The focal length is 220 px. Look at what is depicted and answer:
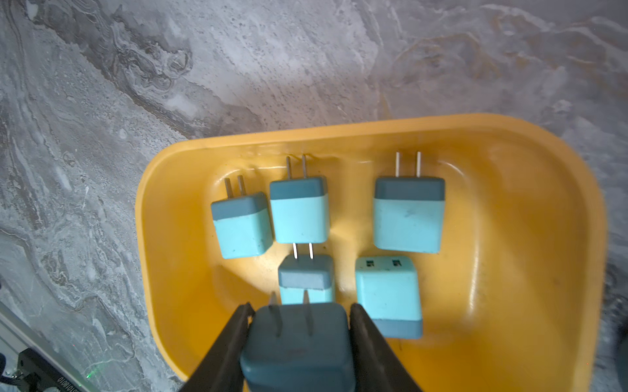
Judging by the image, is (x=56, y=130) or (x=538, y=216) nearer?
(x=538, y=216)

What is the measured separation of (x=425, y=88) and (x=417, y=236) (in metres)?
0.095

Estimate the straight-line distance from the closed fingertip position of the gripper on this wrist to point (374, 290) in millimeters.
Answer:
74

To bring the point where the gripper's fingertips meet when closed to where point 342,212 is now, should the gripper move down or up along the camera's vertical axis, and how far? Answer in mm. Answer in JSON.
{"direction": "up", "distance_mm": 37}

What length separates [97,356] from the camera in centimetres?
28.8

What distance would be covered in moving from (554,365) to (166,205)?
0.785ft

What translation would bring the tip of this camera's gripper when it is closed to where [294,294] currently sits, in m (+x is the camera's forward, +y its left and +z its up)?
(0.072, 0.008, -0.021)

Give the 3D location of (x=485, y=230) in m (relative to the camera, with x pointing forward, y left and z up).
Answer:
(0.150, -0.125, -0.024)

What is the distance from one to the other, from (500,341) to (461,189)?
0.092m

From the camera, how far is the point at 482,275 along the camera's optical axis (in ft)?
0.506

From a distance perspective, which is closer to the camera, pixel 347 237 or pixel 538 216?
pixel 538 216

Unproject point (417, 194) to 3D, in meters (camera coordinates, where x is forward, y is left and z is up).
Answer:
(0.136, -0.070, 0.000)

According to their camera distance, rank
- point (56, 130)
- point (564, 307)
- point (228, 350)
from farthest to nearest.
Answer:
point (56, 130) → point (564, 307) → point (228, 350)

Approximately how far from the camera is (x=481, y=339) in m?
0.151

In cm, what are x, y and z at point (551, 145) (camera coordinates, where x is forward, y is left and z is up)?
(8.9, -10.1, 1.8)

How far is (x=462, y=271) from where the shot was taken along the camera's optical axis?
6.28 inches

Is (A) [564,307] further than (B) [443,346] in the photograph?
No

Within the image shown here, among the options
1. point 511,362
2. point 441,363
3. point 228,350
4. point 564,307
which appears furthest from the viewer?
point 441,363

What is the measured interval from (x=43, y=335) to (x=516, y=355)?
0.544m

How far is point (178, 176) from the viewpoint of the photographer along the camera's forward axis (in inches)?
6.40

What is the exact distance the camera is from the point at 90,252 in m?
0.269

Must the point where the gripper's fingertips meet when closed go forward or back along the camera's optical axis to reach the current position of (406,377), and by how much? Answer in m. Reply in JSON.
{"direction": "back", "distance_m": 0.036}

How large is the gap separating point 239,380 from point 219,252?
150 mm

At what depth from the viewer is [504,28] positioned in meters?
0.137

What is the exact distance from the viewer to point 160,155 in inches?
5.45

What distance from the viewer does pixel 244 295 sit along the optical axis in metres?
0.210

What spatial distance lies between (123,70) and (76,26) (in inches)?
3.07
